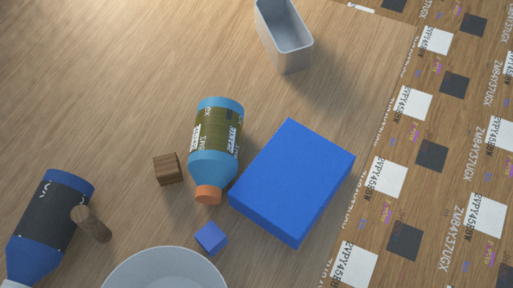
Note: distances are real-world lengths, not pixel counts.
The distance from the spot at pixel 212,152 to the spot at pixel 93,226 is 6in.
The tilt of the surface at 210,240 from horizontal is 0°.
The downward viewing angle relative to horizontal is 61°.
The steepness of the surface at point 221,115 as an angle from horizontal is 13°.
